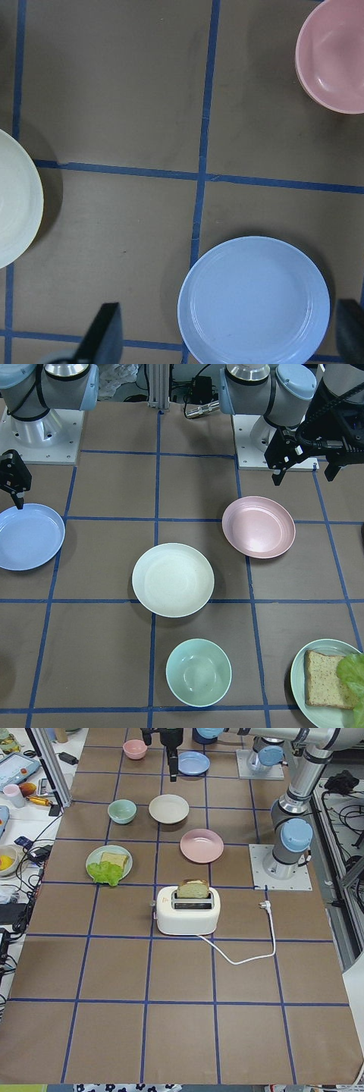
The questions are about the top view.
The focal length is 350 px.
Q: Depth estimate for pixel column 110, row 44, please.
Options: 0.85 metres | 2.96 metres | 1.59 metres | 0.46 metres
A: 0.46 metres
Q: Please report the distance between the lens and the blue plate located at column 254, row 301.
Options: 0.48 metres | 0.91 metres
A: 0.48 metres
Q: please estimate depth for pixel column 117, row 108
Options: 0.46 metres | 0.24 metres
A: 0.46 metres
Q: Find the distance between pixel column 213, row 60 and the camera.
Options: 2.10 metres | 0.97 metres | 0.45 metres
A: 0.45 metres
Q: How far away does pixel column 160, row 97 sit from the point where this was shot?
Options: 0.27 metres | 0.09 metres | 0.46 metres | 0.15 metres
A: 0.46 metres
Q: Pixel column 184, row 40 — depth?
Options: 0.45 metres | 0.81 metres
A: 0.45 metres
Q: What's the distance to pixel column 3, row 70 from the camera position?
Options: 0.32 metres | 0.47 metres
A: 0.47 metres
